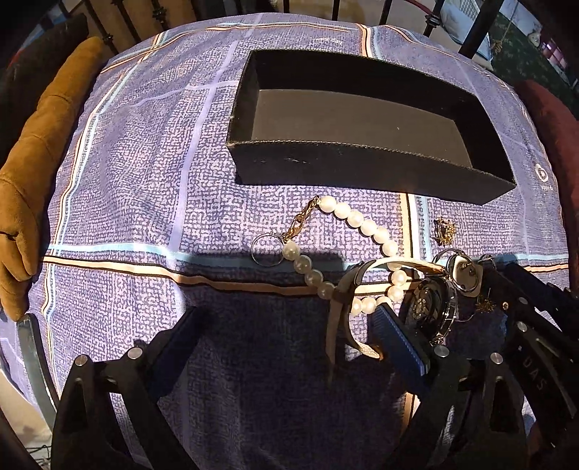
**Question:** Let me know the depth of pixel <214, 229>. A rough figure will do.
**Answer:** Roughly 5 inches

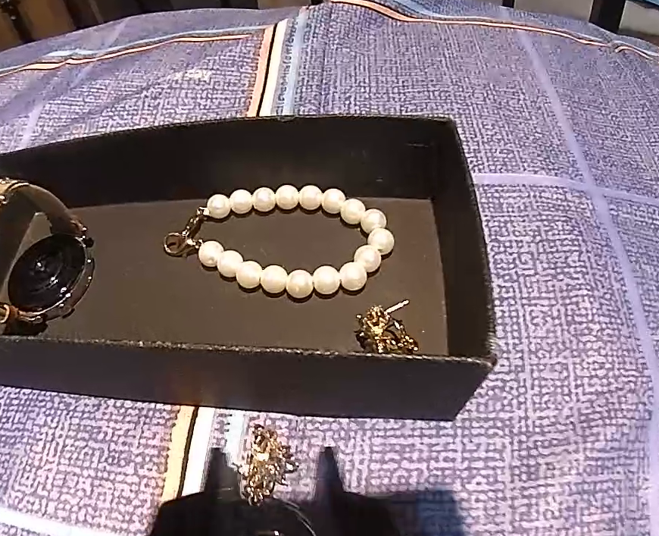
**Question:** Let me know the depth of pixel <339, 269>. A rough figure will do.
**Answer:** Roughly 7 inches

